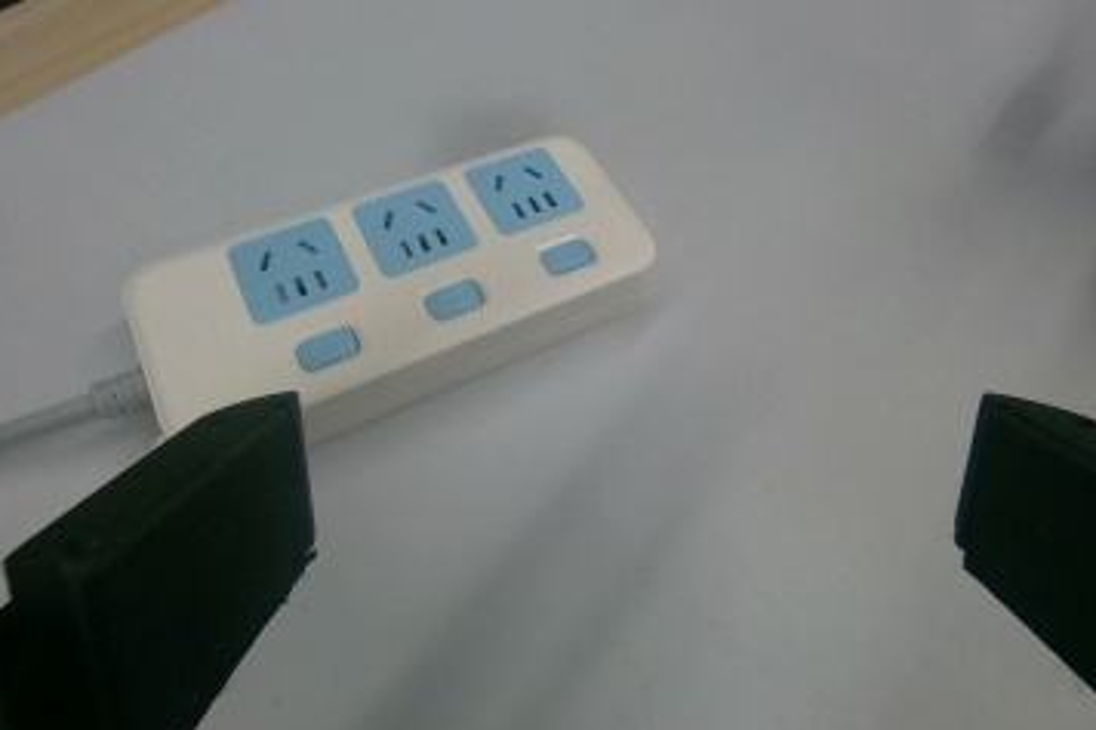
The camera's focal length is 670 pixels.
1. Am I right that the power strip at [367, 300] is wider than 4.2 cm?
Yes
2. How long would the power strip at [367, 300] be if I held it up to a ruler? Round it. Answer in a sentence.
In real life, the power strip at [367, 300] is about 17 cm long.
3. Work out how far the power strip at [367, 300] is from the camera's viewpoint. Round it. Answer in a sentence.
Looking through the camera, the power strip at [367, 300] is about 21 cm away.
